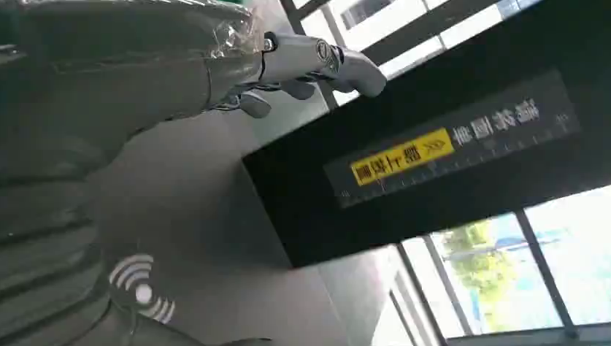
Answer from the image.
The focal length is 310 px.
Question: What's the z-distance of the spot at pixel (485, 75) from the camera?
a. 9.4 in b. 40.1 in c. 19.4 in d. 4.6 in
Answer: a.

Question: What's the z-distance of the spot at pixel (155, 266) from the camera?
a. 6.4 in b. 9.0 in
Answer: b.

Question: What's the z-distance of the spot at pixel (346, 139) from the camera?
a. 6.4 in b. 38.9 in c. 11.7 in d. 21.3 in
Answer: c.

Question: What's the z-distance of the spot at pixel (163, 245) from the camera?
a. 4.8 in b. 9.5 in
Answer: b.

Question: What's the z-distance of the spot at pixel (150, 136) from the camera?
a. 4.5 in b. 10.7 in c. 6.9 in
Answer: b.

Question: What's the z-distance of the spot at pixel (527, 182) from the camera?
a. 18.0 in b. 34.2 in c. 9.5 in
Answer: c.

